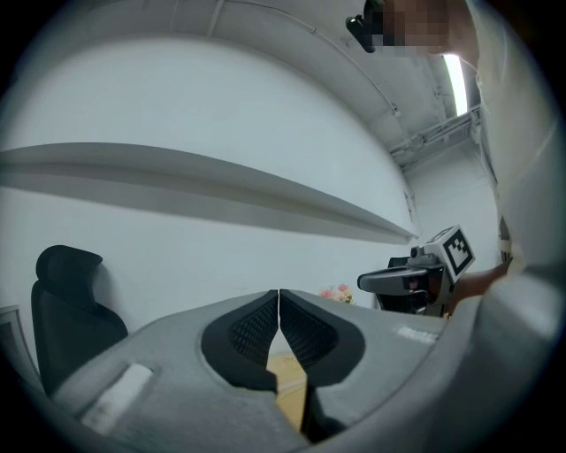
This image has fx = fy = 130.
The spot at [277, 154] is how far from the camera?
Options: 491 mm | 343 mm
491 mm
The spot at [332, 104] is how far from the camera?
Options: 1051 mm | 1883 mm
1051 mm
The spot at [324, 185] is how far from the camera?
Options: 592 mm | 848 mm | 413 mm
592 mm
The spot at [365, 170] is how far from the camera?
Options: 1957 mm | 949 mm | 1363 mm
949 mm
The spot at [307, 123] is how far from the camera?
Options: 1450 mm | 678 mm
678 mm
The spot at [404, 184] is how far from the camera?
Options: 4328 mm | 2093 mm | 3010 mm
2093 mm
